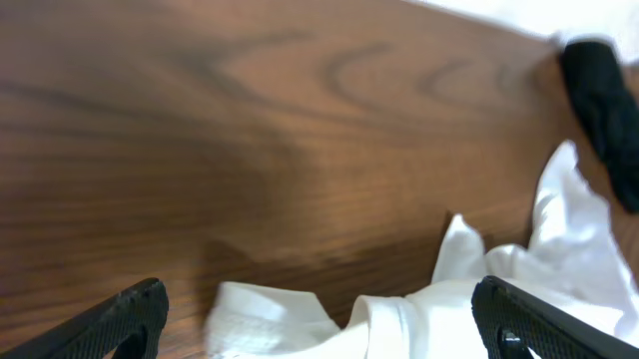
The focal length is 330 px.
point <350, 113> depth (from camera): 25 centimetres
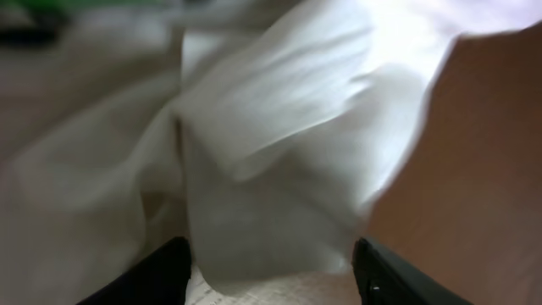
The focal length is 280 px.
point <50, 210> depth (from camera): 10 centimetres
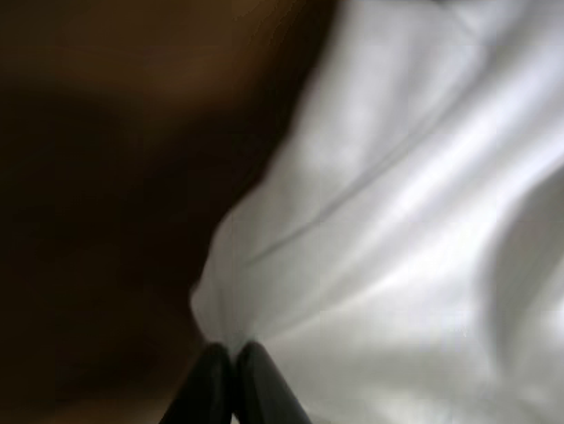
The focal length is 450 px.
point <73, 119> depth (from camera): 12 centimetres
